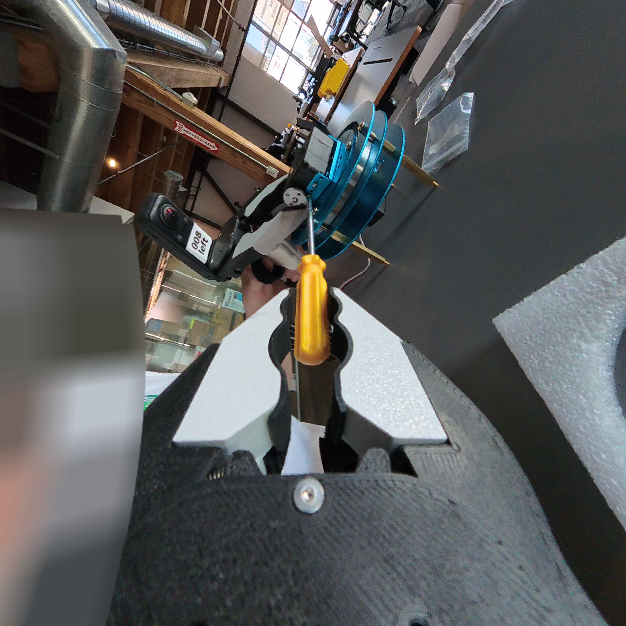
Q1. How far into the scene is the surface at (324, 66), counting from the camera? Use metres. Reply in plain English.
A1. Approximately 4.64 m.

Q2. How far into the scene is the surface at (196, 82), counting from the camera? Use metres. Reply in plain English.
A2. Approximately 4.77 m.

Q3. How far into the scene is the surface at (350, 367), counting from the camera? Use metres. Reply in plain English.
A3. Approximately 0.08 m.

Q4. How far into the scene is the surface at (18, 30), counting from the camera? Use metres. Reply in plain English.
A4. Approximately 1.66 m.

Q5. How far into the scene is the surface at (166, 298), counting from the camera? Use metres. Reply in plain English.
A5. Approximately 2.91 m.

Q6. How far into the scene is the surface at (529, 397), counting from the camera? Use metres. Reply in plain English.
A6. Approximately 0.11 m.

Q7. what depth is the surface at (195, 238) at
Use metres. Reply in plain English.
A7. The depth is 0.30 m.

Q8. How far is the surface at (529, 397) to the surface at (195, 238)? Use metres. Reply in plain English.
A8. Straight line: 0.32 m.

